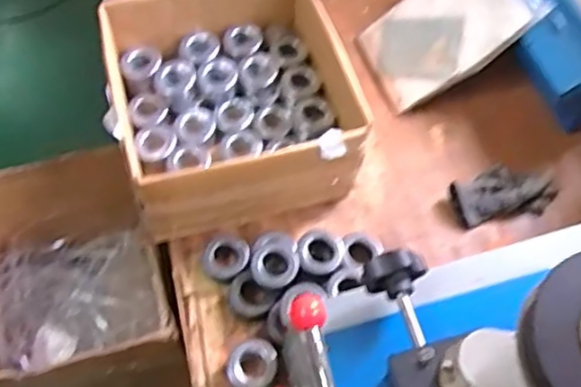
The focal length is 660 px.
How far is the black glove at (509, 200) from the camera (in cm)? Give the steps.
Endpoints: (451, 205), (554, 183)
True size ≈ 15.7 cm
Size in the image = √((554 - 451)² + (205 - 183)²) = 105 px
Depth = focal length · true size / size in the image = 660 · 15.7 / 105 = 98.7 cm
